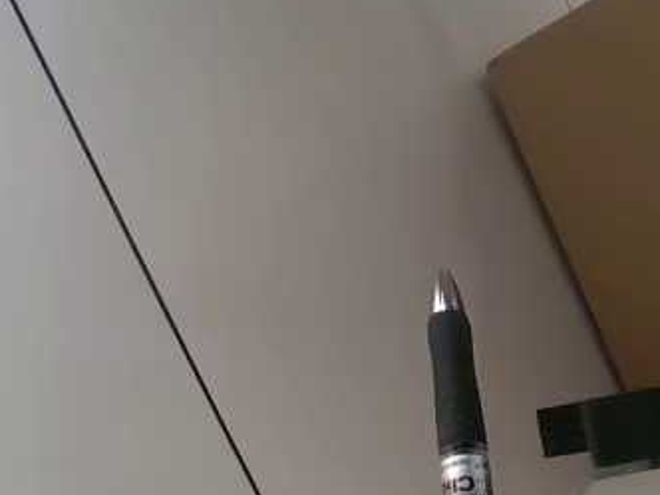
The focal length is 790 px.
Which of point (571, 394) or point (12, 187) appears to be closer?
point (12, 187)

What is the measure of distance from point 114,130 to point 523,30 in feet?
2.30

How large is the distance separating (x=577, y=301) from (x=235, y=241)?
1.725 feet

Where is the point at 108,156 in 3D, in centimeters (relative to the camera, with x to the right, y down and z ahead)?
(-14.9, -6.2, 56.5)

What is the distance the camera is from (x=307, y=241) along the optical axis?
67.4 cm

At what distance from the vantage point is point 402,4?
0.88 metres

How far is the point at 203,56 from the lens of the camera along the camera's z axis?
651 millimetres

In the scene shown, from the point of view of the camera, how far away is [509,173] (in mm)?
943

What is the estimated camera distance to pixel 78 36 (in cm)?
57.7

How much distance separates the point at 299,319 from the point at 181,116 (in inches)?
7.09

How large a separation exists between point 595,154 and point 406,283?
0.886 ft

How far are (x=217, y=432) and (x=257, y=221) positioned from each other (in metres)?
0.17

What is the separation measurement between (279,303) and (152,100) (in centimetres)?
17.8

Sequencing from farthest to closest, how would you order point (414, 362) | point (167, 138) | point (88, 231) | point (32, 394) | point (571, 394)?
point (571, 394) > point (414, 362) > point (167, 138) > point (88, 231) > point (32, 394)

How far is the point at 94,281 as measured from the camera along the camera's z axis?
1.745ft

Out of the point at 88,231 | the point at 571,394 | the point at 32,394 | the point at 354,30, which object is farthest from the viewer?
the point at 571,394

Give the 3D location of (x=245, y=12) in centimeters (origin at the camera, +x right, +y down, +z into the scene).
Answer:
(-7.0, -20.1, 70.0)

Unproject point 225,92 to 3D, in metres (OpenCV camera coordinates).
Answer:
(-0.082, -0.124, 0.655)

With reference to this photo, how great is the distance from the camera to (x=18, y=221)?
1.672 ft

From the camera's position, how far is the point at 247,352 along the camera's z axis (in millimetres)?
595

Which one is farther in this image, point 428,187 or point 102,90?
point 428,187

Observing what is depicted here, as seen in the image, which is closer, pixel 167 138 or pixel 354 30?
pixel 167 138

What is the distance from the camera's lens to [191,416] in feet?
1.79
